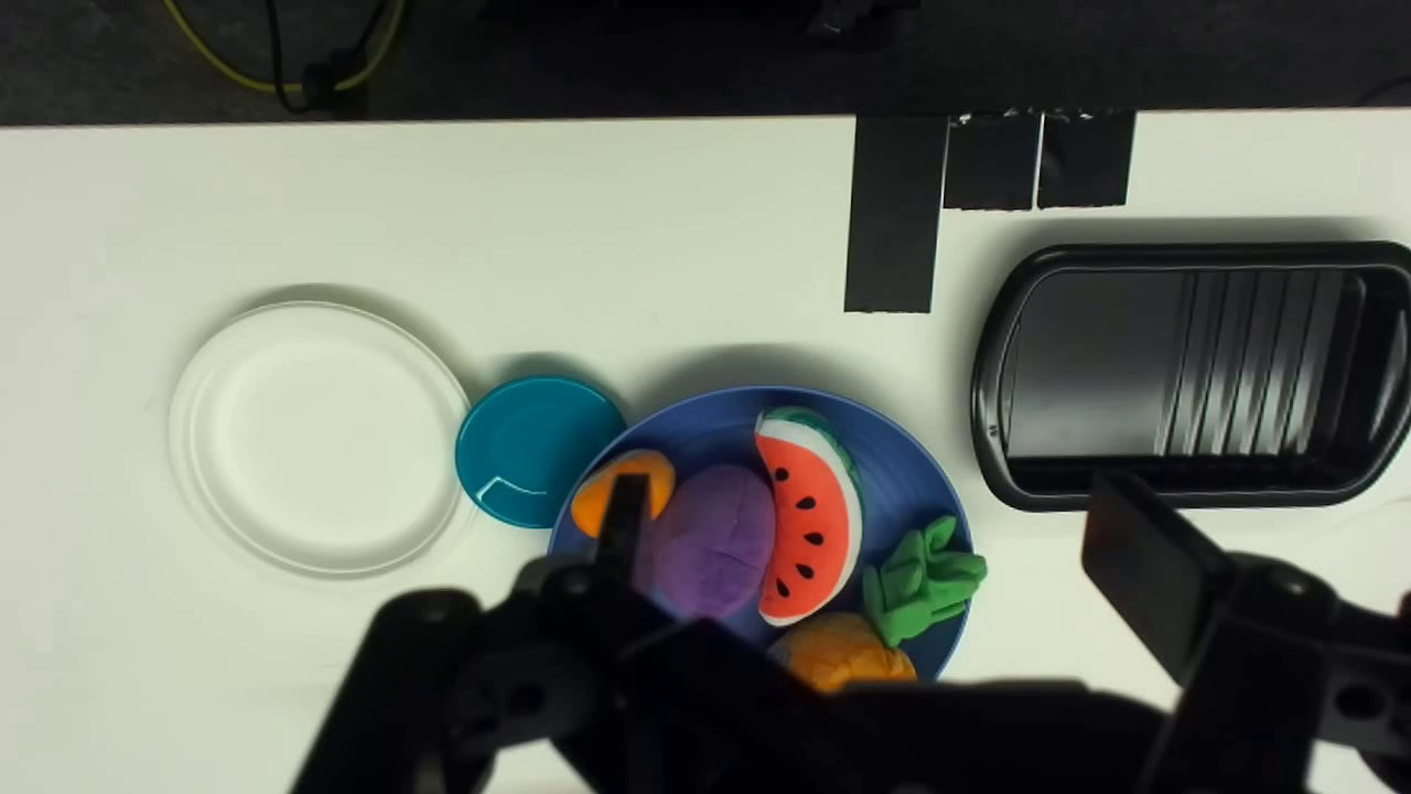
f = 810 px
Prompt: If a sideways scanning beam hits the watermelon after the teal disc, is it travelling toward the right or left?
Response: right

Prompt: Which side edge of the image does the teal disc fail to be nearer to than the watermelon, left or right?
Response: right

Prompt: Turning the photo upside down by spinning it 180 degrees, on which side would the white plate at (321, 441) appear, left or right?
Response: right

